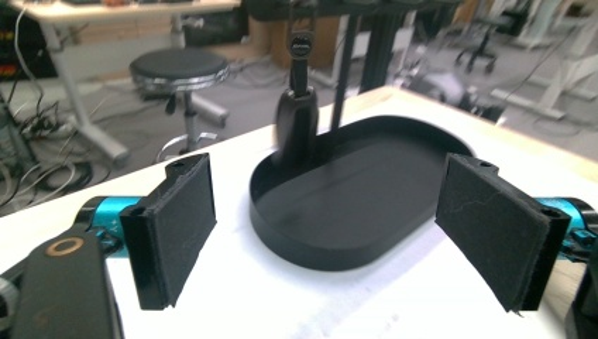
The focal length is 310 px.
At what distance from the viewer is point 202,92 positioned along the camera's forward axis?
2090mm

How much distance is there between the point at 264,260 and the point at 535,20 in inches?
189.50

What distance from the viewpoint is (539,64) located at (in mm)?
3324

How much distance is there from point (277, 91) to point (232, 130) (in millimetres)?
658

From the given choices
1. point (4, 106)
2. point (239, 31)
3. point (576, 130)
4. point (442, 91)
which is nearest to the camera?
point (4, 106)

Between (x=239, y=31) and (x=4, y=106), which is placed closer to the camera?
(x=4, y=106)

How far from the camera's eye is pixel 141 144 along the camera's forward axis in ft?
4.984

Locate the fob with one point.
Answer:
(296, 123)

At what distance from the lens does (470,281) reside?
0.851 ft

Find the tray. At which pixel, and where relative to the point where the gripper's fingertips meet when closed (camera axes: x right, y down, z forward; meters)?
(367, 191), offset (0.068, 0.017, 0.235)

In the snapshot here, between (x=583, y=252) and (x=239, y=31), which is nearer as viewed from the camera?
(x=583, y=252)

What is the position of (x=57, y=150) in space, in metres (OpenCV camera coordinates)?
(-1.136, -0.090, 1.425)

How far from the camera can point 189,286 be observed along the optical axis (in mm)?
239

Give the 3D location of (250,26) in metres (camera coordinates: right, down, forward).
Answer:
(-0.417, -1.223, 2.602)

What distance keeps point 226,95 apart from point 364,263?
6.559 ft

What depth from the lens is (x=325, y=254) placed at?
0.244 m

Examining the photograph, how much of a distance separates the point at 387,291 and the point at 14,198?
1.472 metres

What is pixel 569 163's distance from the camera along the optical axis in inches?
17.92

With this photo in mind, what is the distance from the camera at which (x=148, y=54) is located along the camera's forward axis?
1.054 metres
